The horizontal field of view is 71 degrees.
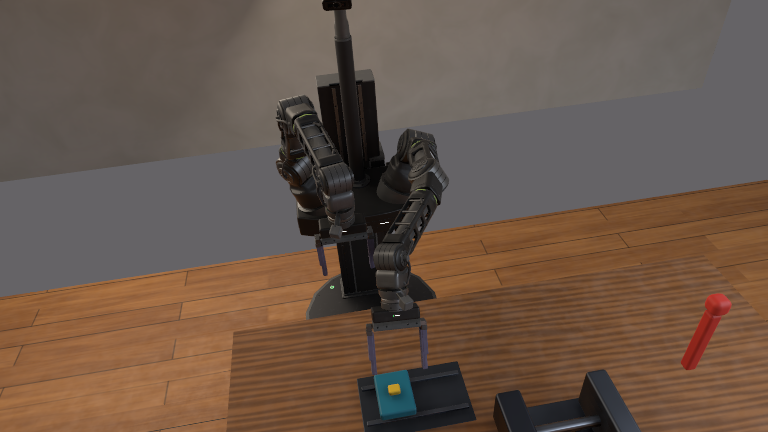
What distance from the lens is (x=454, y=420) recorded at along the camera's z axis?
4.348 feet

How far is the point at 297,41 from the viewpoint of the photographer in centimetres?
353.2

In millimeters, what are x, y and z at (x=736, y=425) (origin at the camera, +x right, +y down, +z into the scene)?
(840, 499, 1274)

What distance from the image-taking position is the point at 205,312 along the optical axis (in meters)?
2.723

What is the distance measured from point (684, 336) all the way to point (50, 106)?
3809 mm

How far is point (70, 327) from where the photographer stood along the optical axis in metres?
2.698

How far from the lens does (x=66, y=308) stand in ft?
9.192

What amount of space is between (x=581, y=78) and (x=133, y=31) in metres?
3.144

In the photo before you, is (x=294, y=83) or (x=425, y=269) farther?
(x=294, y=83)

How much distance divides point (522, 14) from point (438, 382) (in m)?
3.012

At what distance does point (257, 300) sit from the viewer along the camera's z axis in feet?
9.078

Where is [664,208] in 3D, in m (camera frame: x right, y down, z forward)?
(1.653, -0.044, 3.151)

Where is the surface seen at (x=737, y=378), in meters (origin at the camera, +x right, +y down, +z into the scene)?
(0.907, 0.417, 1.371)

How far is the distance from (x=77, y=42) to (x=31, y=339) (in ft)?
5.969

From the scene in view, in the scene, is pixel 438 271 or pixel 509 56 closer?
pixel 438 271

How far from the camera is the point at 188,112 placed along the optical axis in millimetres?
3710

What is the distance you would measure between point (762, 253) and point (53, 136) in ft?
14.440

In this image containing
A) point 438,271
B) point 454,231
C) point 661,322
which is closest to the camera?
point 661,322

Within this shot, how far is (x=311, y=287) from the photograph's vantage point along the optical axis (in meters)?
2.817

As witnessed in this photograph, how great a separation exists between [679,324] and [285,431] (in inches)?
44.12

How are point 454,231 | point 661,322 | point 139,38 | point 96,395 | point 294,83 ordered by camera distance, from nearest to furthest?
point 661,322
point 96,395
point 454,231
point 139,38
point 294,83

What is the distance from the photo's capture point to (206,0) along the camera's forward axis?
328.6 centimetres
